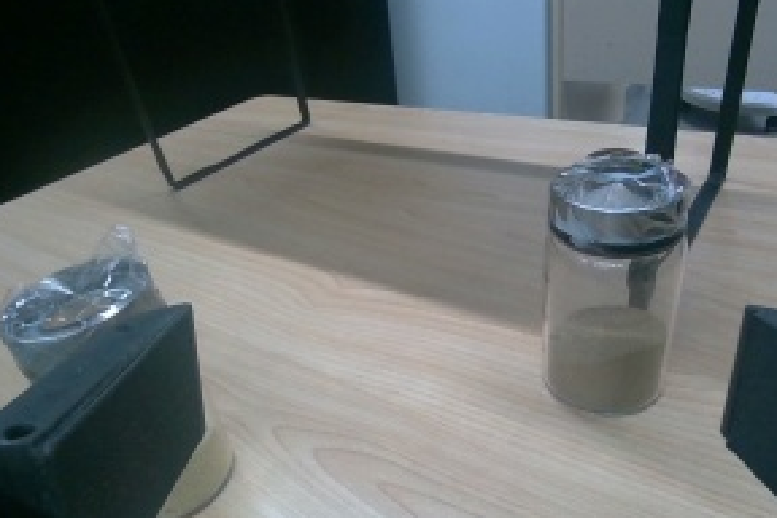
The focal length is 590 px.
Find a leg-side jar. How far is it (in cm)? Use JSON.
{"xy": [619, 287], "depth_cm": 25.9}
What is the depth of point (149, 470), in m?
0.078
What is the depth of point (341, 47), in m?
1.702
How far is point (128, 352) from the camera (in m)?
0.075
